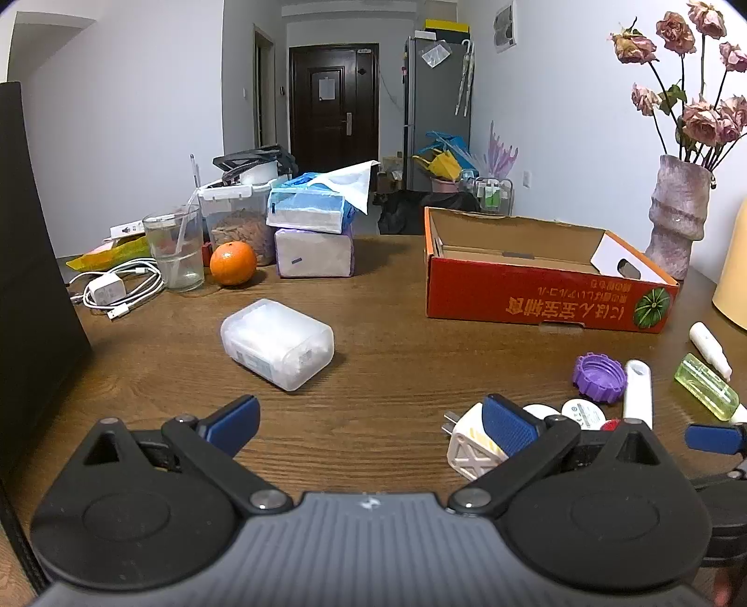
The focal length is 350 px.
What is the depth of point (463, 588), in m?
0.037
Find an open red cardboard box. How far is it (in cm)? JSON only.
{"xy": [546, 299], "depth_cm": 34.3}
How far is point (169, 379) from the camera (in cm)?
27.9
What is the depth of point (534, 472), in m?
0.067
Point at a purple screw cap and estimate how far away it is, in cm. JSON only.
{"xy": [599, 377], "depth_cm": 25.2}
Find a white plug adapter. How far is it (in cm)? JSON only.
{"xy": [472, 444], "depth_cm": 18.7}
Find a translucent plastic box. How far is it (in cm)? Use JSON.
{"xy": [277, 343], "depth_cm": 27.3}
